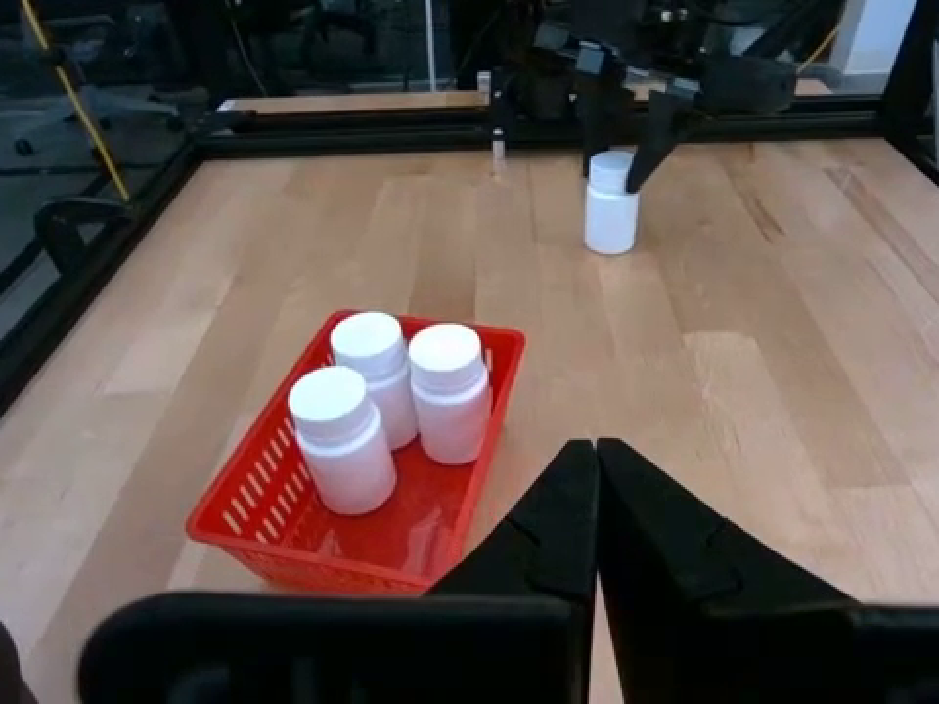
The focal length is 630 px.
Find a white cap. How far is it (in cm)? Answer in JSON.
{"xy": [366, 339], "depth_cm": 32.4}
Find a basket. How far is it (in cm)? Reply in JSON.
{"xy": [372, 544], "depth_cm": 31.6}
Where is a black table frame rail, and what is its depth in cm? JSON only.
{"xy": [231, 135], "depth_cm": 67.2}
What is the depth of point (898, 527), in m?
0.32
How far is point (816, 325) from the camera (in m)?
0.44
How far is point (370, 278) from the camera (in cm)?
49.3
